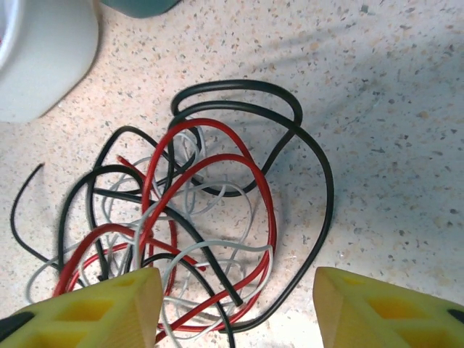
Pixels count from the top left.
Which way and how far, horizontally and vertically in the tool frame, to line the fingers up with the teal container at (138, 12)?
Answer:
6.5 cm left, 8.7 cm up
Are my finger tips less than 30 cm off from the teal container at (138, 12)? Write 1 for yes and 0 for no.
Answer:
1
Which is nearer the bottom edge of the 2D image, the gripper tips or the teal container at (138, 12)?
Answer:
the gripper tips
